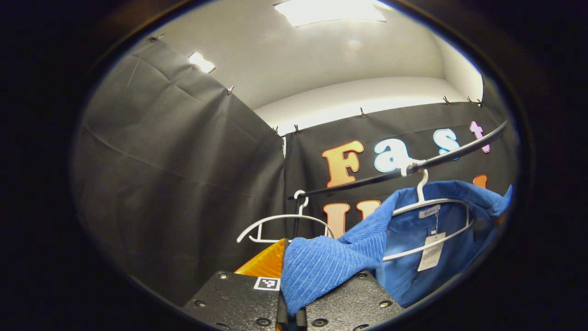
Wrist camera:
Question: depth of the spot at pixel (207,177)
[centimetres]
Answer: 55.8

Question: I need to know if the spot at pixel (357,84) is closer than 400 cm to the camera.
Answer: yep

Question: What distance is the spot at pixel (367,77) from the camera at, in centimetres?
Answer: 175.4

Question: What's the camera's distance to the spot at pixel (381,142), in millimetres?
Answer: 784

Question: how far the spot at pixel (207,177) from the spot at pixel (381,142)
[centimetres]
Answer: 96.7

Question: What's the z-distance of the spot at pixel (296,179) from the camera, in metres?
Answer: 1.043

